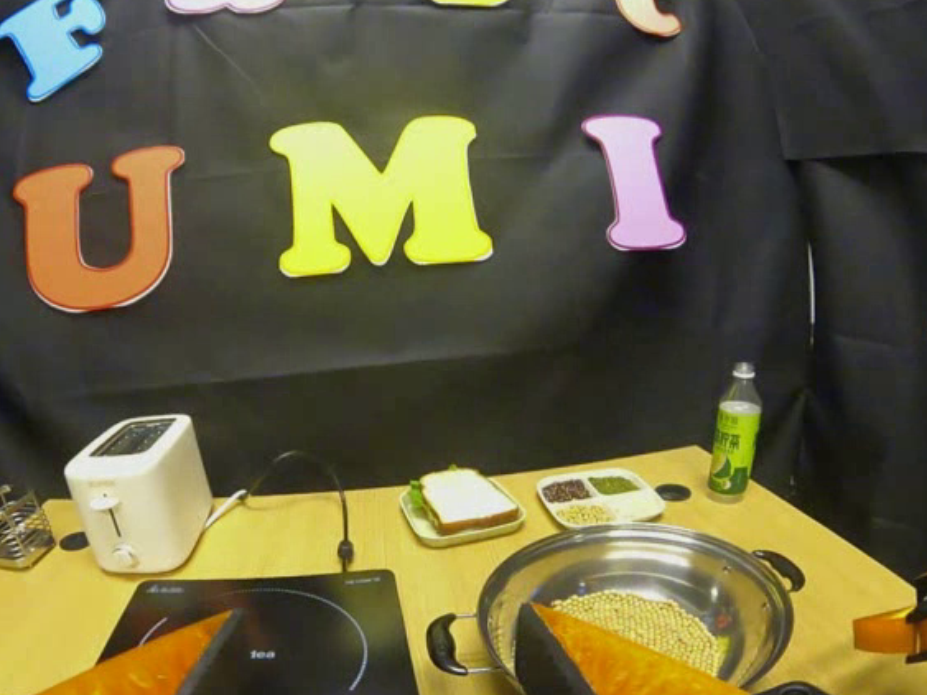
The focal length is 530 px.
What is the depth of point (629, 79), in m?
0.732
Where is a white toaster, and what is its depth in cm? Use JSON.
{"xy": [139, 491], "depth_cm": 51.9}
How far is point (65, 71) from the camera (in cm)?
61.4
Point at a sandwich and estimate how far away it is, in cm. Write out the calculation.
Pixel: (465, 503)
Endpoints: (416, 506), (503, 491)
Size in pixels = √((503 - 416)² + (506 - 491)²) = 88 px
True size ≈ 11.3 cm
Depth = focal length · true size / size in pixels = 530 · 11.3 / 88 = 68.1 cm
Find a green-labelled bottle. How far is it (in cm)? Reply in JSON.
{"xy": [735, 433], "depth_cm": 54.6}
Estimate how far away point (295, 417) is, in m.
0.830
